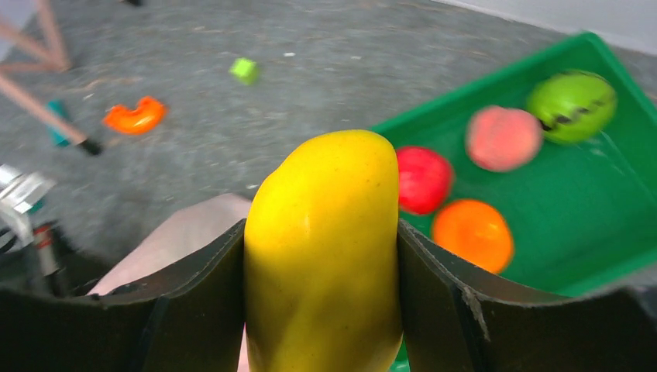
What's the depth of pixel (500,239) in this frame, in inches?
The camera is 13.5 in from pixel (500,239).
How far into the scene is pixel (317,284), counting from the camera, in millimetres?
Maybe 106 mm.
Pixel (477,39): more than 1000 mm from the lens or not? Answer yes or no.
No.
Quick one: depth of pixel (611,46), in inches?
Approximately 17.0 in.
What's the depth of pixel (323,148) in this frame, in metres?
It's about 0.124 m away.
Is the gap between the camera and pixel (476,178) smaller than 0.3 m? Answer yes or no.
No.
